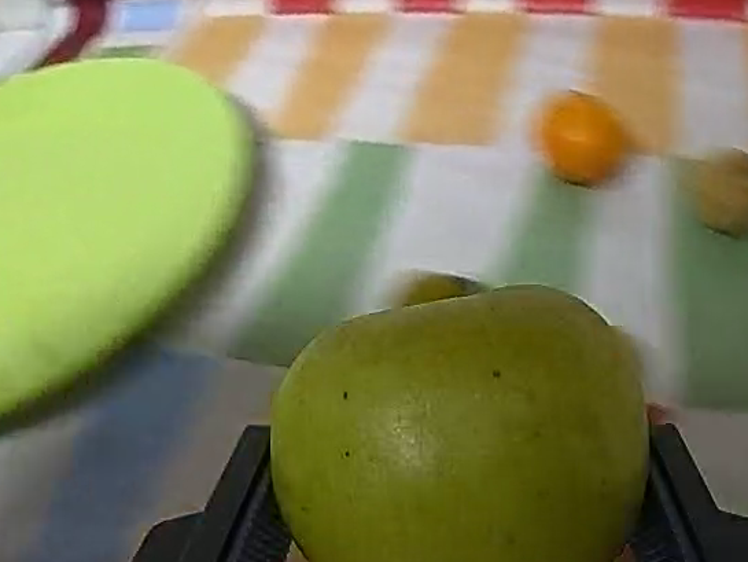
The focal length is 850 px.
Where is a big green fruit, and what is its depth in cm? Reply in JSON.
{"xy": [457, 451], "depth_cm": 8.8}
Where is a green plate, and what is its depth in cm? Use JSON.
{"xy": [69, 197], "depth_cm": 32.5}
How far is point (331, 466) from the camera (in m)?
0.093
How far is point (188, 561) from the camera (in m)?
0.085
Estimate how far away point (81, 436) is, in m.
0.239
